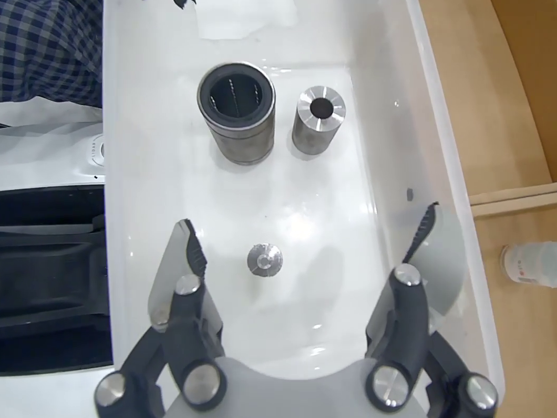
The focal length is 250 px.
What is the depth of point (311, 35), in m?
0.216
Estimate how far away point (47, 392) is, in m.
0.370
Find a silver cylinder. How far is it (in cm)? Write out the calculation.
Pixel: (322, 111)
Edges: (296, 112), (338, 128)
Size in the image = sqrt((338 - 296)**2 + (128 - 112)**2) = 45 px
Actual size ~ 3.4 cm
Distance = focal length * actual size / size in the image = 250 * 3.4 / 45 = 18.9 cm
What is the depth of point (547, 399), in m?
0.233
